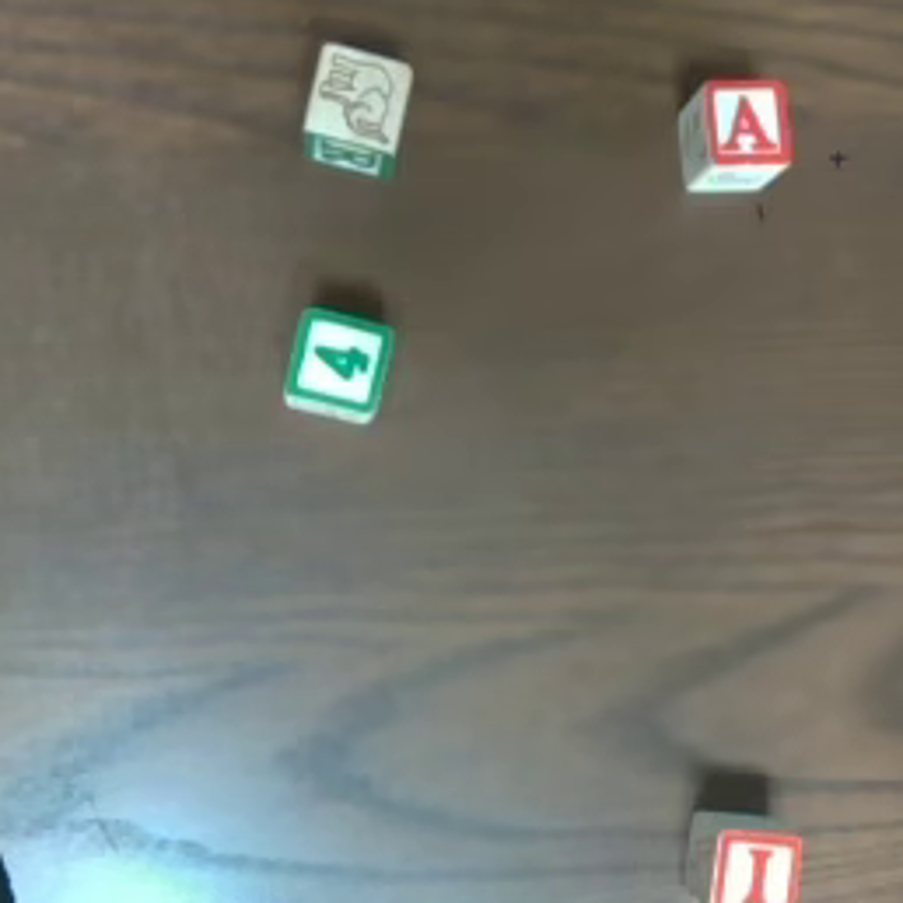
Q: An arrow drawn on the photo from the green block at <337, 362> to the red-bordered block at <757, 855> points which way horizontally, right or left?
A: right
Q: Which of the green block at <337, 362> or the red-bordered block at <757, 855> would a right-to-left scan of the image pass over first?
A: the red-bordered block
